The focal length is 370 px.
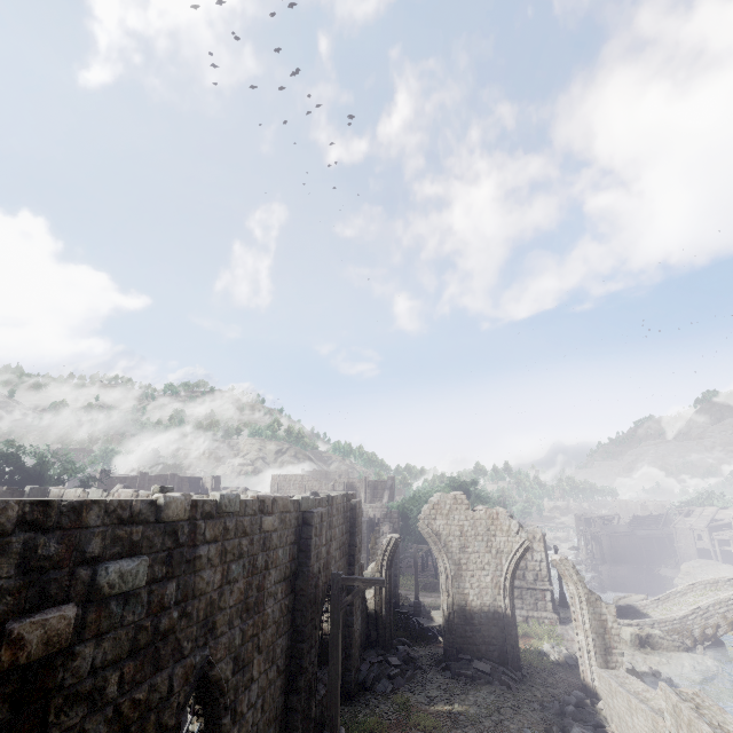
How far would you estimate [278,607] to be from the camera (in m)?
9.14

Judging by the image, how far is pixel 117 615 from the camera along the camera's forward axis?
4789 millimetres

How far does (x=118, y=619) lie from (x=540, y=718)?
15654mm

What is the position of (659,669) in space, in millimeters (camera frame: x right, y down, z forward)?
(16692, 17280, 20906)

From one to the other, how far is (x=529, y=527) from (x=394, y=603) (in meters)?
12.0

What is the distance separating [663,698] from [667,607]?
27376mm

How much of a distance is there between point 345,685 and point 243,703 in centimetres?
862

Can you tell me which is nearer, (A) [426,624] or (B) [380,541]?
(A) [426,624]

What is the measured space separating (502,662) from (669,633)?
1711 centimetres

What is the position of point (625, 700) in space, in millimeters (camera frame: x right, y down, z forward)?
(7404, 9529, 10461)

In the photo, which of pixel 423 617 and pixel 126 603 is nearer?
pixel 126 603

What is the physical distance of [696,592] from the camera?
28.0 metres

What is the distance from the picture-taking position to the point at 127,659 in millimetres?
4914

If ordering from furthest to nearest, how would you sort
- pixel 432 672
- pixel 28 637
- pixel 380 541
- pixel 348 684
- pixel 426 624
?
pixel 380 541
pixel 426 624
pixel 432 672
pixel 348 684
pixel 28 637

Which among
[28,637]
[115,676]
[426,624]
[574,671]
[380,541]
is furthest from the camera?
[380,541]

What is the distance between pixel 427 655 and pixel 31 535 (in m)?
20.7

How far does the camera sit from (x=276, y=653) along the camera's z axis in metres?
8.85

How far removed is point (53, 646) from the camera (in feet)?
12.9

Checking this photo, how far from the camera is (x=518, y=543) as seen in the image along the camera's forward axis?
1811cm

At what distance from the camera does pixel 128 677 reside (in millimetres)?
4930

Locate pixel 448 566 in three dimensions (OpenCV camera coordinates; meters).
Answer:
(4.08, 9.97, 18.28)

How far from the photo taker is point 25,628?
3.73 meters

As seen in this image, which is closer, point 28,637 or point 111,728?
point 28,637
